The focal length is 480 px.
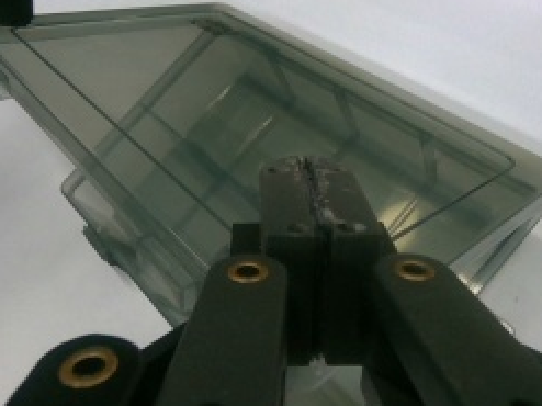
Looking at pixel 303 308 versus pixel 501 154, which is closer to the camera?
pixel 303 308

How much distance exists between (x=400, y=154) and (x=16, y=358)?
0.244 metres

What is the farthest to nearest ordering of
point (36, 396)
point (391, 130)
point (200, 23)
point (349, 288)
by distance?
point (200, 23) > point (391, 130) > point (349, 288) > point (36, 396)

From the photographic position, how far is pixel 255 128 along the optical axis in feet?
0.911

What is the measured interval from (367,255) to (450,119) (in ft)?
0.586

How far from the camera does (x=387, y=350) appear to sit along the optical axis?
0.073 meters

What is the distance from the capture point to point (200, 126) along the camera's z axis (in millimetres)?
288

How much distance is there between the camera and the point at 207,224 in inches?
9.80

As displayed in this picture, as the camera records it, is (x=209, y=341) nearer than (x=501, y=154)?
Yes

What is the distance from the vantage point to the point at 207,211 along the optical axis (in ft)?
0.834

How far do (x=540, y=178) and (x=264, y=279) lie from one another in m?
0.168

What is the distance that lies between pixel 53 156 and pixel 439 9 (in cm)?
27.1

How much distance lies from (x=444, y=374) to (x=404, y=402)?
0.019m

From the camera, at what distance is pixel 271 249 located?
0.084m

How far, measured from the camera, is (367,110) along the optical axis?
0.782ft

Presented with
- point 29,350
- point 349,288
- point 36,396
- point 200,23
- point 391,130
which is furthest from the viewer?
point 200,23

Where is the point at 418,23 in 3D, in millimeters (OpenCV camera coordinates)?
(84, -102, 273)

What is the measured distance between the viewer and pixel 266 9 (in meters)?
0.323

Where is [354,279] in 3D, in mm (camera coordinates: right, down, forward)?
(14, 13, 80)

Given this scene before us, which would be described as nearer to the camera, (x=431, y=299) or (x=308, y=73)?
(x=431, y=299)

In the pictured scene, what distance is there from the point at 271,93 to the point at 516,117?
0.132 meters

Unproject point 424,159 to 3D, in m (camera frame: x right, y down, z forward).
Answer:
(0.073, -0.021, 0.229)

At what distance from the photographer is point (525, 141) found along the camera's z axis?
221mm
